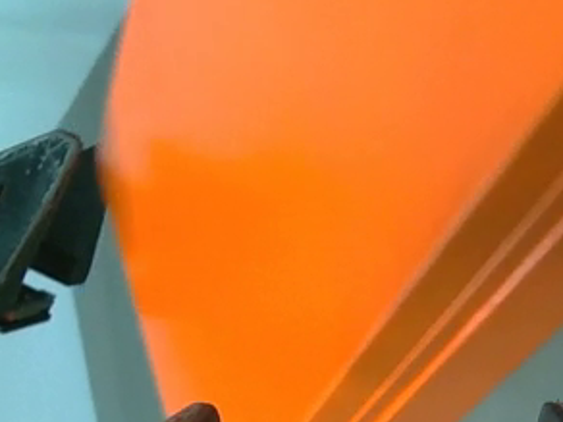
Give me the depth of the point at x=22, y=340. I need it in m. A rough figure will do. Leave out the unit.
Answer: 0.77
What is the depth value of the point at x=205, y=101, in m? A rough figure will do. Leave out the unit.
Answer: 0.25
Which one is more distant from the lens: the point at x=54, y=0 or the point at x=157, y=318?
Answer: point at x=54, y=0
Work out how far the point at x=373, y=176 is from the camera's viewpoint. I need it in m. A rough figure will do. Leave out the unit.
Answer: 0.17
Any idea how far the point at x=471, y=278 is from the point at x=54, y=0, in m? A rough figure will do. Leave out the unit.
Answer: 0.41
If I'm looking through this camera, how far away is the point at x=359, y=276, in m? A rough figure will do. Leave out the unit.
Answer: 0.18
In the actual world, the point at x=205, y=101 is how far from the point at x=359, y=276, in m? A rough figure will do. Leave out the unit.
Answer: 0.10
